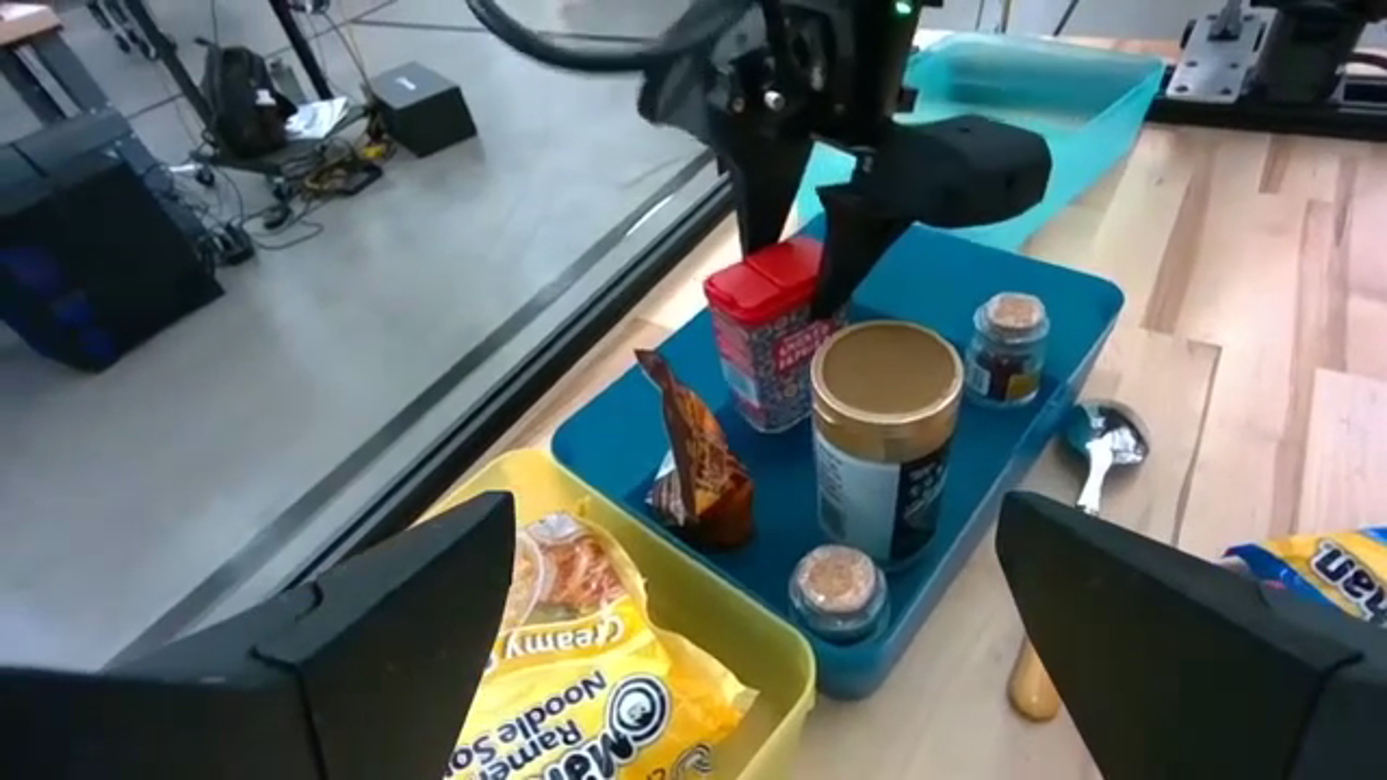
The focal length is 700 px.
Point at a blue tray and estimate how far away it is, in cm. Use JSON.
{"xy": [941, 274], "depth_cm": 43.3}
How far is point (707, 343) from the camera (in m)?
0.41
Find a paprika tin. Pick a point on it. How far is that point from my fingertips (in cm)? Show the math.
Where the fingertips would meet: pixel (764, 520), depth: about 11.0 cm
Paprika tin: pixel (768, 334), depth: about 33.7 cm
Forward = object depth - fingertip depth = 33.7 - 11.0 = 22.7 cm
Right of the fingertips: about 2.3 cm
Down from the fingertips: about -4.9 cm
Distance = sqrt(forward^2 + right^2 + down^2) = sqrt(22.7^2 + 2.3^2 + (-4.9)^2) = 23.3 cm
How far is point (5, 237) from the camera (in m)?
1.95
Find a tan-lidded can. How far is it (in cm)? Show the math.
Location: (889, 367)
Opposite edges: (815, 443), (948, 443)
Size in the image = 948 - 815 = 133 px
Actual size: about 5.1 cm
Depth = focal length * actual size / size in the image = 700 * 5.1 / 133 = 26.8 cm
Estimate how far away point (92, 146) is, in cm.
216.6
